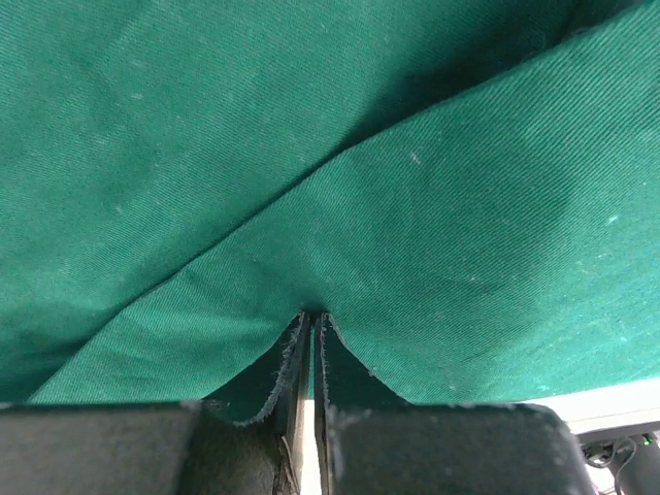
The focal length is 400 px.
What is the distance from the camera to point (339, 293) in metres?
0.132

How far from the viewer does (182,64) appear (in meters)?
0.090

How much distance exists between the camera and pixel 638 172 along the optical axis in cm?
9.1

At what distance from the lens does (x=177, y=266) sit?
13.1 centimetres

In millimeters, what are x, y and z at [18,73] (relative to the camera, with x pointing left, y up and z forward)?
(68, 38, 85)

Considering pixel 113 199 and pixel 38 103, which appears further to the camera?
pixel 113 199

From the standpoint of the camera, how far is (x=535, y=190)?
9.5cm

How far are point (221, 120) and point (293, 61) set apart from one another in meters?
0.023

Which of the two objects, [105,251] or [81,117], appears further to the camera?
[105,251]

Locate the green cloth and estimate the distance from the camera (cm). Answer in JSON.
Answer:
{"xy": [320, 248], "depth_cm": 12.3}

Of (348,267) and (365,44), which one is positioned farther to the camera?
(348,267)

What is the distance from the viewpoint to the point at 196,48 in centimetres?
8.9

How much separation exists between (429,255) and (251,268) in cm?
5.6

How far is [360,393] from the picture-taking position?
0.254 ft

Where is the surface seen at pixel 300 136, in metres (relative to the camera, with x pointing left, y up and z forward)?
(0.010, 0.031, 0.108)

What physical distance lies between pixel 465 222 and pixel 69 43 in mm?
99

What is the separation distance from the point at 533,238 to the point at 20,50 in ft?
0.405

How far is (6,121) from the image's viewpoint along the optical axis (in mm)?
91
